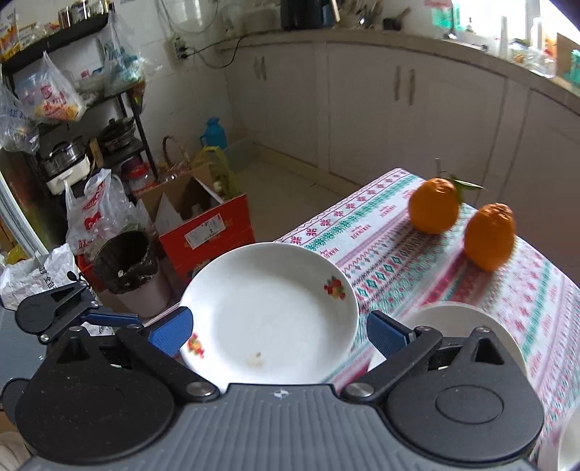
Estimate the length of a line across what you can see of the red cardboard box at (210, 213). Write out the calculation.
Physical span ≈ 29.6 cm
Edges: (159, 240), (246, 196)
Apparent span = √((246 − 159)² + (240 − 196)²) = 97 px
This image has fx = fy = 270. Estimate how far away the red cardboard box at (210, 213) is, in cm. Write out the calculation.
Depth = focal length × physical span ÷ apparent span = 270 × 29.6 ÷ 97 = 82.4 cm
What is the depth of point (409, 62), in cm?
70.8
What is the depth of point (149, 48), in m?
1.10
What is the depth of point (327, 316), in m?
0.28
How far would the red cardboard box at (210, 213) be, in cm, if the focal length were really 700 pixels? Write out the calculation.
Depth = focal length × physical span ÷ apparent span = 700 × 29.6 ÷ 97 = 213.6 cm
